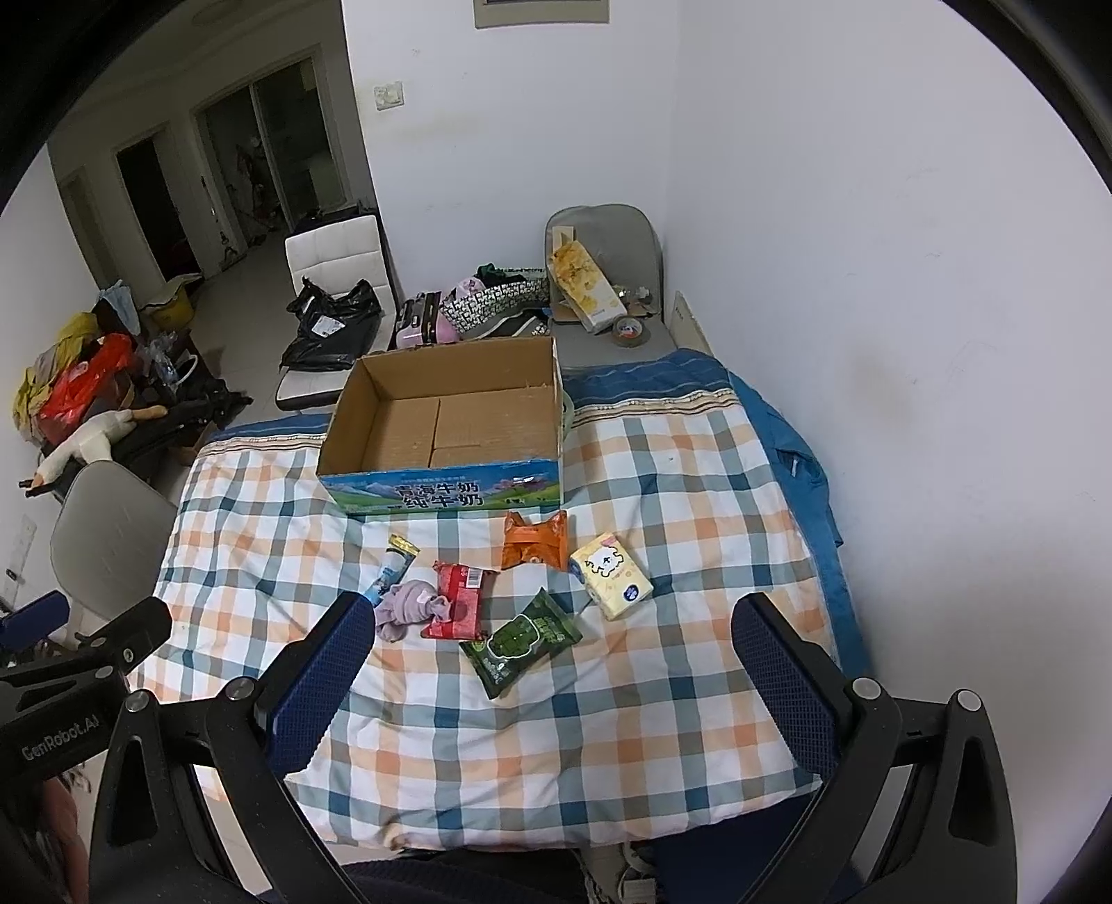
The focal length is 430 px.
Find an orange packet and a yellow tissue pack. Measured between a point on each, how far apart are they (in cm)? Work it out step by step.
Orange packet: pixel (534, 539), depth ≈ 54.4 cm
Yellow tissue pack: pixel (612, 574), depth ≈ 51.5 cm
Offset across the image ≈ 10.5 cm
Depth offset = 54.4 − 51.5 = 2.9 cm
Total distance = √(offset across the image² + depth offset²) = √(10.5² + 2.9²) = 10.9 cm
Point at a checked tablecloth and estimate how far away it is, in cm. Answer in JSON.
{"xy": [668, 501], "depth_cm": 59.4}
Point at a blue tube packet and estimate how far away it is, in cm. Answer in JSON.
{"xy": [393, 564], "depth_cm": 55.7}
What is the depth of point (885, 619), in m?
0.425
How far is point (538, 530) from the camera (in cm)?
55.1
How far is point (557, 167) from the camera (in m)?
1.137
